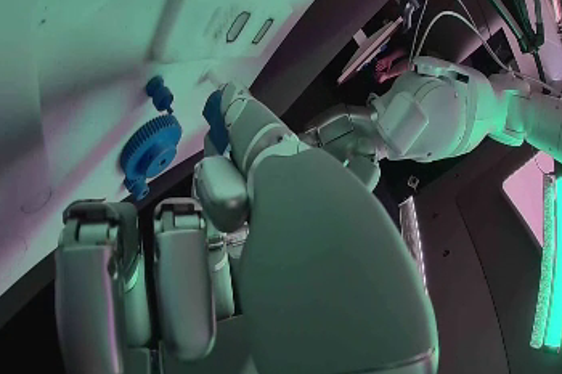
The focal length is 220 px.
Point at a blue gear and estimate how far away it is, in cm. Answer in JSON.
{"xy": [150, 150], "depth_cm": 15.7}
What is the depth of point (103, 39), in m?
0.07
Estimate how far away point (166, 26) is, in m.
0.09
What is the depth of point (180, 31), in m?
0.10
